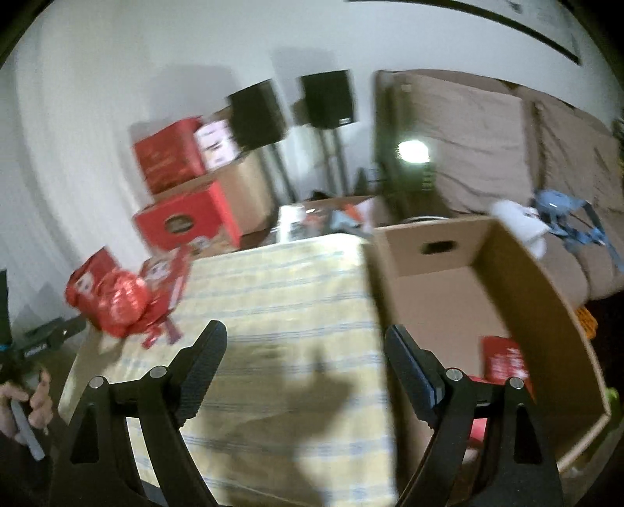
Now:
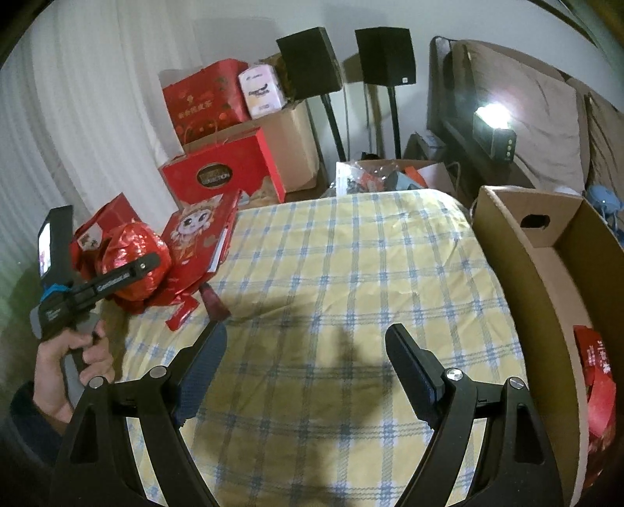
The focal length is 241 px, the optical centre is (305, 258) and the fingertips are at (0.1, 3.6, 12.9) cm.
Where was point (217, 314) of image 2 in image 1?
[175, 337]
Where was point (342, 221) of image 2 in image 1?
[263, 267]
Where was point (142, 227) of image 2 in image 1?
[127, 274]
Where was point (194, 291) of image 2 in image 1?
[160, 322]
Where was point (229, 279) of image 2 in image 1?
[184, 313]
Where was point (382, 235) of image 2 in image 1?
[290, 277]
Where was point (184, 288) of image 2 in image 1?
[153, 321]
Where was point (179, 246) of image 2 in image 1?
[150, 289]
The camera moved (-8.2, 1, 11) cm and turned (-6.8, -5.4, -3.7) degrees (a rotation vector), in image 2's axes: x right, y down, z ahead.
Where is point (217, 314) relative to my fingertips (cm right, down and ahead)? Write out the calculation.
In image 1: (175, 337)
Lens distortion: too large to triangulate
Depth ≈ 23.3 cm
Right of the camera ≈ -9.2 cm
Down from the camera ≈ 5.8 cm
Offset = (right, down, depth) - fingertips = (-9.2, 5.8, 23.3) - (0.1, 3.6, 12.9) = (-9.3, 2.2, 10.4) cm
Is that point where the fingertips would close? no
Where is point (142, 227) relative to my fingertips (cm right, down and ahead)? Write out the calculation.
In image 1: (127, 274)
Lens distortion: too large to triangulate
Depth ≈ 23.3 cm
Right of the camera ≈ -19.1 cm
Down from the camera ≈ -3.7 cm
Offset = (right, down, depth) - fingertips = (-19.1, -3.7, 23.3) - (0.1, 3.6, 12.9) = (-19.2, -7.3, 10.4) cm
Is that point where the fingertips would close? no
